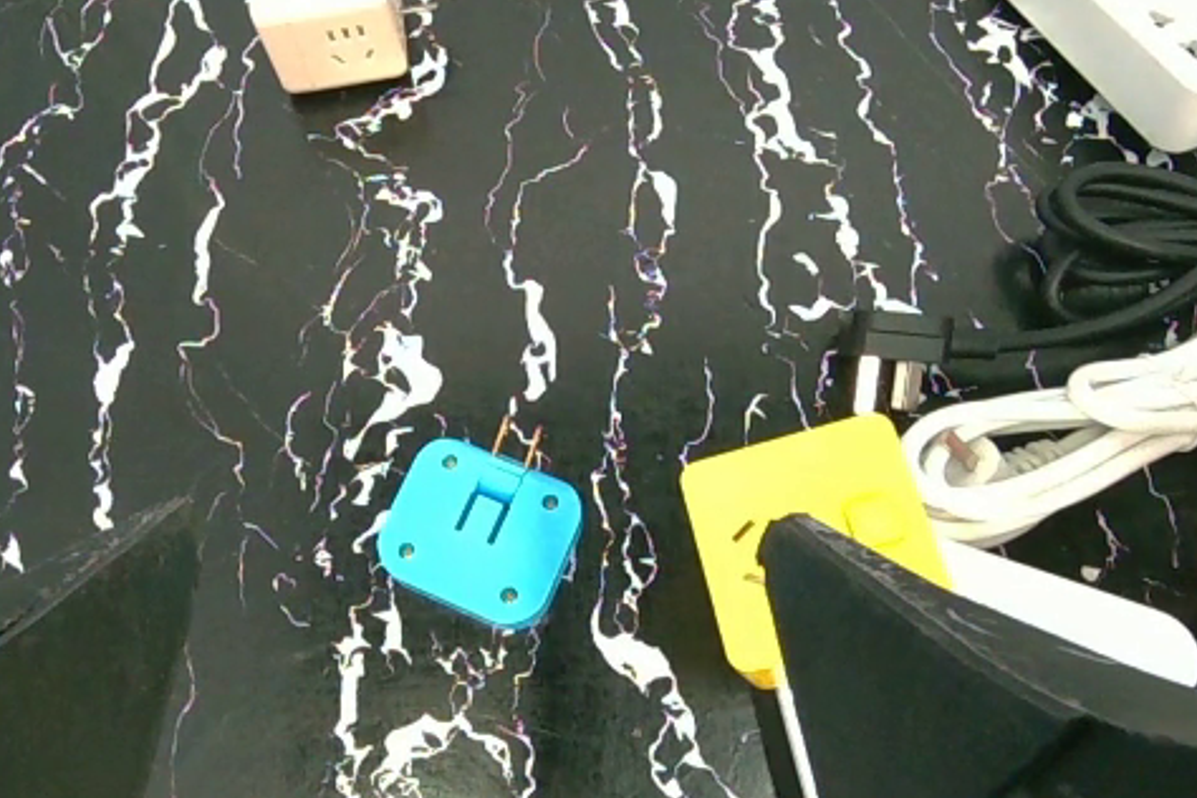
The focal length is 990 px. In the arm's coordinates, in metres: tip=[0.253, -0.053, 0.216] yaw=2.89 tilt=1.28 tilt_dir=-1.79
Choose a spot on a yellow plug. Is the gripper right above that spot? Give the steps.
Yellow plug: at (837, 473)
Spot straight below the gripper: (558, 695)
Gap right in the picture: about 0.080 m
Gap up in the picture: about 0.045 m
Picture right, in the arm's axes = (cos(yaw), sin(yaw)) = (cos(2.89), sin(2.89)) = (-0.969, 0.249)
Picture up, in the arm's axes = (-sin(yaw), cos(yaw)) = (-0.249, -0.969)
Move = gap right * picture right + gap up * picture up = 0.080 * (-0.969, 0.249) + 0.045 * (-0.249, -0.969) = (-0.089, -0.024) m
New position = tip + move = (0.253, -0.053) + (-0.089, -0.024) = (0.164, -0.077) m
Distance to move = sqrt((-0.089)^2 + (-0.024)^2) = 0.092 m
Lined up (within 0.02 m)? 0.092 >= 0.02, so no
